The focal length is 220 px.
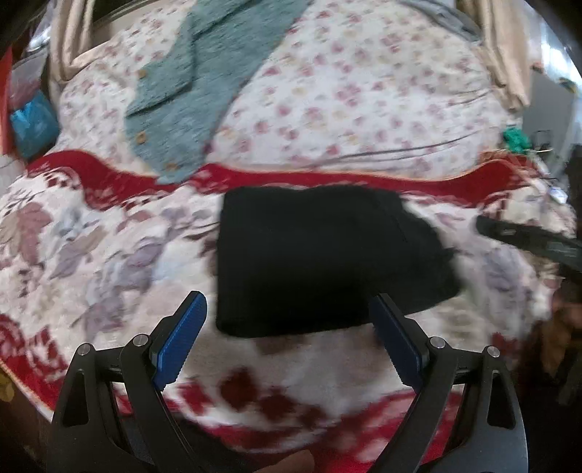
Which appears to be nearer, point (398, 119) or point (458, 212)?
point (458, 212)

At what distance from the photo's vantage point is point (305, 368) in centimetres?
14.6

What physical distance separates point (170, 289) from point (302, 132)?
1.257 ft

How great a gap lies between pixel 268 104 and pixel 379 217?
0.364m

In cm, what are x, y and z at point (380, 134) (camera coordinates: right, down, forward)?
(20.5, -22.9, 42.9)

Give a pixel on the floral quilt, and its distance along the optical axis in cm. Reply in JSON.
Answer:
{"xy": [364, 102], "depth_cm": 42.0}

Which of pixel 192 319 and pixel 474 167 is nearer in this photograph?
pixel 192 319

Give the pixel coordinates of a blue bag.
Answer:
(33,120)

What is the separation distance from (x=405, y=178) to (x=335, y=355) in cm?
45.0

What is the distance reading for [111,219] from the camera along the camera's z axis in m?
0.296

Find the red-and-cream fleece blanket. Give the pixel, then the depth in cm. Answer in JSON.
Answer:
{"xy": [109, 255], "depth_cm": 22.3}

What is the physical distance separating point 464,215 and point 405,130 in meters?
0.240

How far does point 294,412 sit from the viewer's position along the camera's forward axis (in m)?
0.121

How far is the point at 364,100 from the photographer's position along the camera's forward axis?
0.420 m

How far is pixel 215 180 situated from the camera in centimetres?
38.7

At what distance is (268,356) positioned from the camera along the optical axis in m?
0.150

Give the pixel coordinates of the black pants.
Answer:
(320, 255)

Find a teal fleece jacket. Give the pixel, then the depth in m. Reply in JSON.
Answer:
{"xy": [204, 80], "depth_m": 0.374}

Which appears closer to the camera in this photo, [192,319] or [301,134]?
[192,319]

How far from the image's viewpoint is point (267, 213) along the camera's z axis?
0.601 feet

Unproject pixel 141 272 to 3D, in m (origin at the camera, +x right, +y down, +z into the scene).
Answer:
(-0.145, 0.034, 0.185)

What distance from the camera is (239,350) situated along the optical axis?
150 mm
